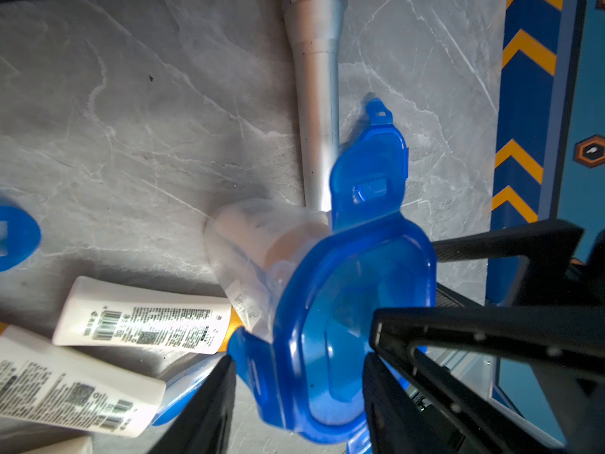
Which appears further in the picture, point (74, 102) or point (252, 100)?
point (252, 100)

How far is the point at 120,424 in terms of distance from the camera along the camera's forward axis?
16.7cm

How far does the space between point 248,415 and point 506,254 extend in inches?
10.38

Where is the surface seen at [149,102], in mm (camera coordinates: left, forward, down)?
(101, 166, -77)

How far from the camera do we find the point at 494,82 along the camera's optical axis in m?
0.40

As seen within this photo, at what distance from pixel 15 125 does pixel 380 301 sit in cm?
20.5

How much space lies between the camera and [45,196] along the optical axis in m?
0.15

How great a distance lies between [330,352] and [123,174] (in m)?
0.17

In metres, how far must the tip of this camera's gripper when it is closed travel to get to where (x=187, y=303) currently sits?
0.12

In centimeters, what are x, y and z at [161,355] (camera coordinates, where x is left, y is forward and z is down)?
(11.1, 20.0, 9.4)

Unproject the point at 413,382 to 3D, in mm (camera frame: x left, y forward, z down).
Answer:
(-38, 89, 51)

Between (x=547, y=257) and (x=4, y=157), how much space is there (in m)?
0.28

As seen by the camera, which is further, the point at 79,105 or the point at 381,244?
the point at 79,105

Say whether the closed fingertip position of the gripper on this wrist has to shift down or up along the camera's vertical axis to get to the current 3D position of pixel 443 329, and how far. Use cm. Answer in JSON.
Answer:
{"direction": "up", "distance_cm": 1.9}

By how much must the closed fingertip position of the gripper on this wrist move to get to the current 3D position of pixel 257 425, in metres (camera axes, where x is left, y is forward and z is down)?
(0.046, 0.172, 0.145)

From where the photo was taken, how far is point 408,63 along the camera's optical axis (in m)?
0.29

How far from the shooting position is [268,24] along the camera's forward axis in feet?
0.65

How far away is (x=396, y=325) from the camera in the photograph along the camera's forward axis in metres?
0.09

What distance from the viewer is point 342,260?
8.3cm

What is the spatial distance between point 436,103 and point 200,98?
29.8cm

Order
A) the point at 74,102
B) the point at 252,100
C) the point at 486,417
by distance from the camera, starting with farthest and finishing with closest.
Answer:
the point at 252,100
the point at 74,102
the point at 486,417

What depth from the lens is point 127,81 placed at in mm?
158

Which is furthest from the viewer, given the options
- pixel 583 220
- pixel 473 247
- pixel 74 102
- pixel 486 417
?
pixel 583 220

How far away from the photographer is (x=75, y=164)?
0.15m

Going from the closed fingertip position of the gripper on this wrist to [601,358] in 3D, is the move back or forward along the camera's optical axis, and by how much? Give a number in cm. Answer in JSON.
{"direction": "back", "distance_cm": 3.6}

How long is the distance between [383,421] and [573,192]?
0.57 meters

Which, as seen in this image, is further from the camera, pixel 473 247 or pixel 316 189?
pixel 316 189
